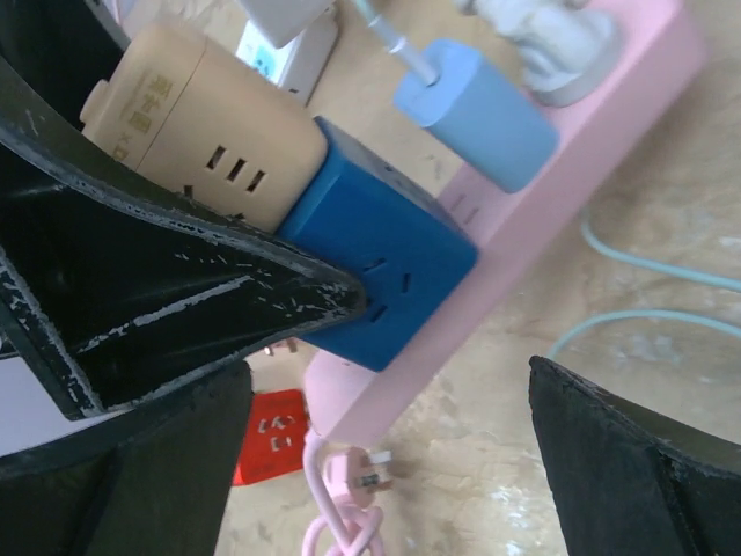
Determine whether the pink power strip at 645,57 is within 9 centimetres of the end-effector fingertips.

no

Which direction, left or right, aligns the end effector with the white plug at 543,29?

right

please estimate depth for the white plug at 543,29
Round it. Write numbers in words.

fifteen centimetres

How far ahead of your fingertips is the dark blue cube at 380,256, counting only the way the gripper faces? Round it. Write numbers in words.

three centimetres

